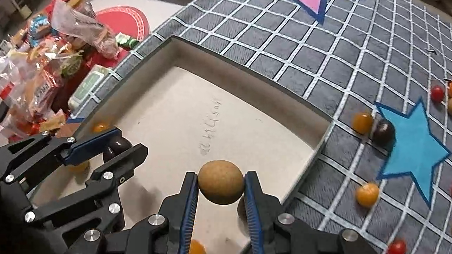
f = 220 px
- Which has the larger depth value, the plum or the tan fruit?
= plum
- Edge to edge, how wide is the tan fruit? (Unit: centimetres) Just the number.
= 2.4
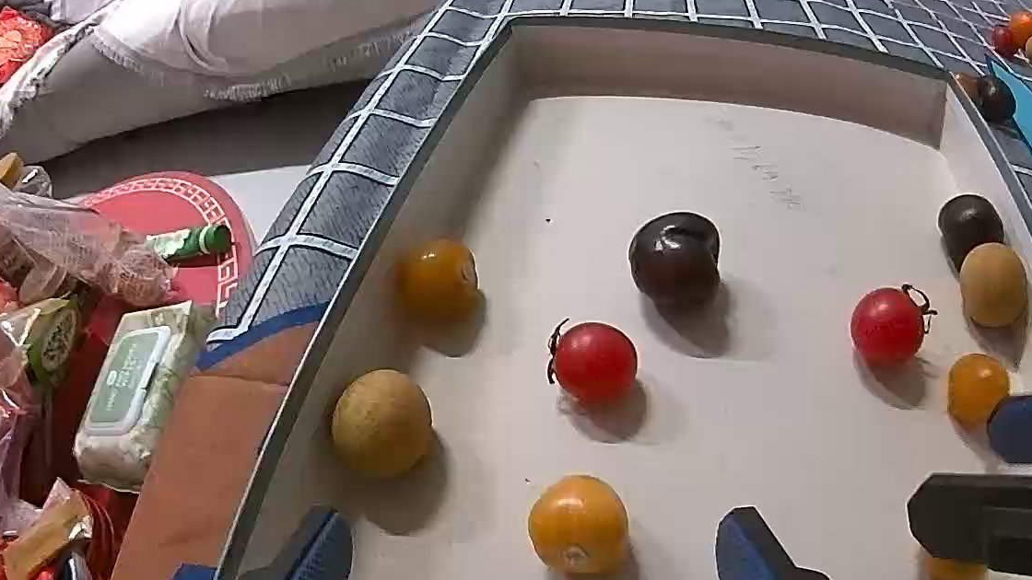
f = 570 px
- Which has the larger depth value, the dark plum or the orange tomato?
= dark plum
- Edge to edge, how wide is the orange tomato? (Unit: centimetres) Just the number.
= 2.2
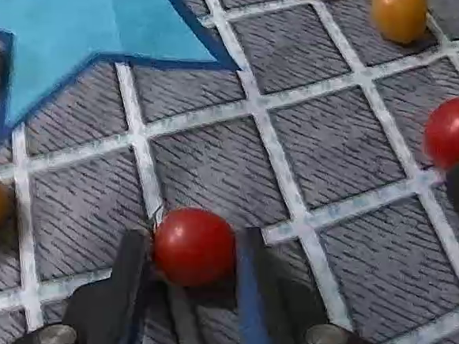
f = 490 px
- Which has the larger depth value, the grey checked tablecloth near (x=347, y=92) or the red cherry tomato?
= grey checked tablecloth
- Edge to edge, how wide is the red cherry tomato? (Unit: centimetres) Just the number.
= 2.0
